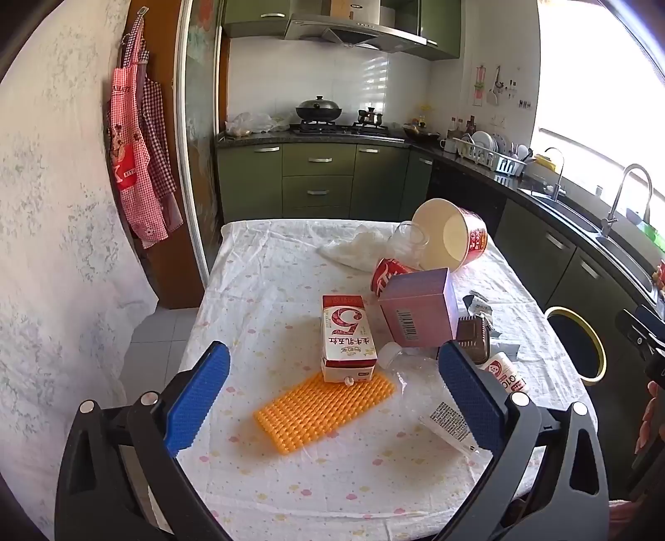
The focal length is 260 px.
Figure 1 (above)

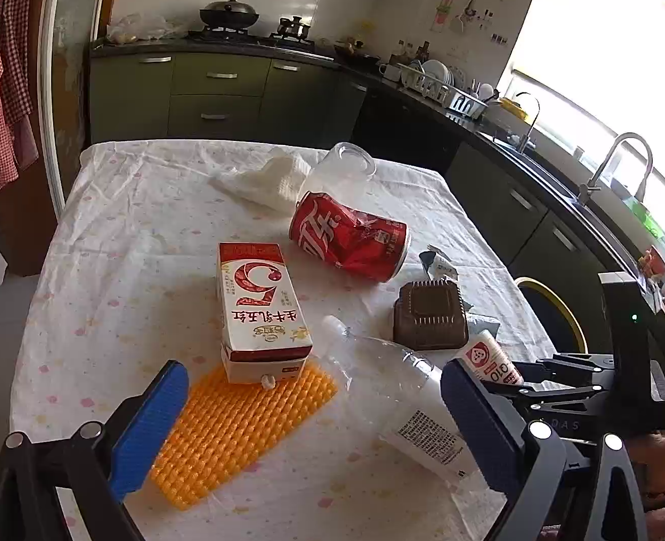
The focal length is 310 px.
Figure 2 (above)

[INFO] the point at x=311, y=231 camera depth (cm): 28.8
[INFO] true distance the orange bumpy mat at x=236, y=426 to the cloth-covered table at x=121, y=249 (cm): 20.2
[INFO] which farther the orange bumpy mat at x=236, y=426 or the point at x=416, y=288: point at x=416, y=288
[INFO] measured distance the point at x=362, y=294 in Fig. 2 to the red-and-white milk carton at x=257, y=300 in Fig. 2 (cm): 12.8
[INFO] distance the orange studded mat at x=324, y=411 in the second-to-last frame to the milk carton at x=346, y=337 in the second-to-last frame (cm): 8.2
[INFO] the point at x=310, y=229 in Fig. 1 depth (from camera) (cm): 50.7
